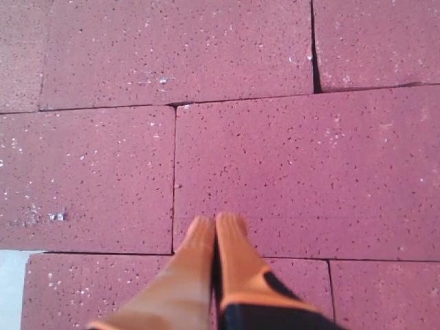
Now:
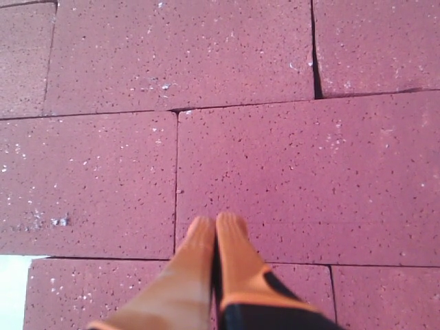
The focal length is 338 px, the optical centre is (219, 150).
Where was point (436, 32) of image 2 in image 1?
[436, 26]
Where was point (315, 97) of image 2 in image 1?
[314, 92]
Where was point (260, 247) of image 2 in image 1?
[259, 241]
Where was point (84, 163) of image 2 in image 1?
[82, 158]
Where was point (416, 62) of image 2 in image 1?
[415, 56]
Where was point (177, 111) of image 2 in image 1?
[174, 106]
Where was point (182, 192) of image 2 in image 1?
[180, 186]
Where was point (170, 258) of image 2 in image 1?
[168, 254]
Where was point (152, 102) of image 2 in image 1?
[150, 96]
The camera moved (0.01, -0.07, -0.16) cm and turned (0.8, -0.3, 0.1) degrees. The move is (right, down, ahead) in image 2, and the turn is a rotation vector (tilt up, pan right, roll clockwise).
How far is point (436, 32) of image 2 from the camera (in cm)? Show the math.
Match in image 1: (436, 26)
Lens distortion: small
Corrected for the turn = (436, 26) rotated by (-0.8, 0.3, -0.1) degrees = (437, 31)
Parallax in x = 437 - 436 = 1 px, too small to triangulate
Estimated depth ≈ 25.2 cm
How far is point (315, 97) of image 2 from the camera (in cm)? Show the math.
Match in image 1: (314, 92)
Lens distortion: small
Corrected for the turn = (314, 92) rotated by (-0.8, 0.3, -0.1) degrees = (316, 97)
Parallax in x = 316 - 315 = 1 px, too small to triangulate
Estimated depth ≈ 26.3 cm
